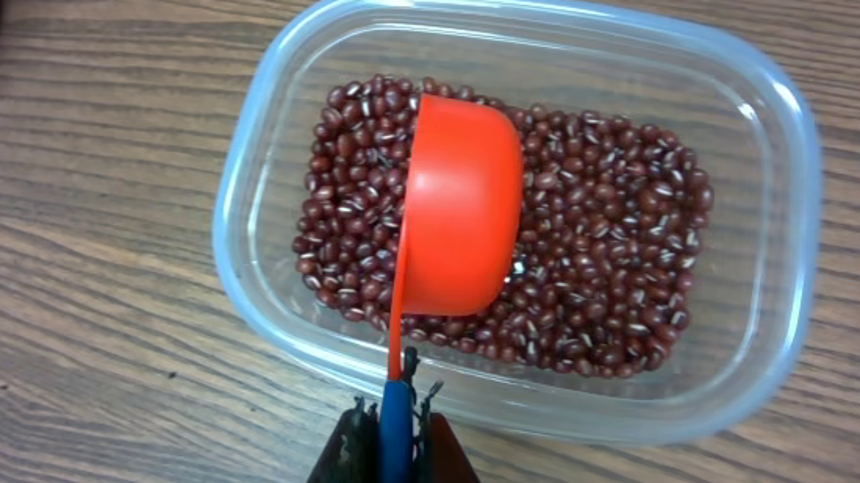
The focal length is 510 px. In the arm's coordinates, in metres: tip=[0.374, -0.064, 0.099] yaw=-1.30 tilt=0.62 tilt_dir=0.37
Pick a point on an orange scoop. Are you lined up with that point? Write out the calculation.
Orange scoop: at (465, 171)
Going straight down, the gripper lands at: (430, 392)
Offset right in the picture ~ 0.012 m
Offset up in the picture ~ 0.059 m
Picture right, in the arm's axes = (cos(yaw), sin(yaw)) = (cos(-1.30), sin(-1.30)) = (0.267, -0.964)
Picture up, in the arm's axes = (-sin(yaw), cos(yaw)) = (0.964, 0.267)
Move = offset right * picture right + offset up * picture up = 0.012 * (0.267, -0.964) + 0.059 * (0.964, 0.267) = (0.060, 0.004) m
Goal = tip + move = (0.374, -0.064) + (0.060, 0.004) = (0.434, -0.060) m
Distance to move = sqrt(0.060**2 + 0.004**2) = 0.060 m
Lined up (within 0.02 m)? 0.060 >= 0.02, so no
